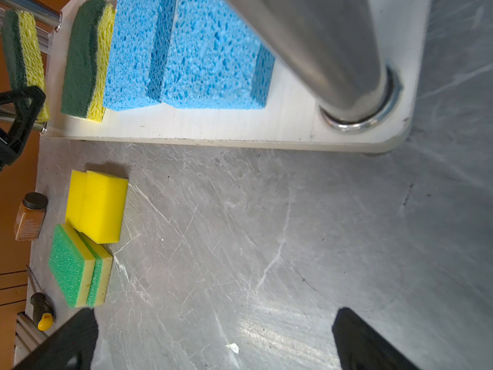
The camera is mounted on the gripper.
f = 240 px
1. The green sponge located at (71, 258) stays put while the light blue sponge located at (220, 59) is moved to it. Is that move closer to the camera or farther from the camera?
1) farther 2) closer
1
2. The light blue sponge located at (220, 59) doesn't move. Which direction in the frame, up or down, does the green sponge located at (71, 258) have to travel to reach it?
1) down 2) up
2
3. Which horizontal direction does the light blue sponge located at (220, 59) take toward the green sponge located at (71, 258) in this image, right or left?
1) left 2) right
1
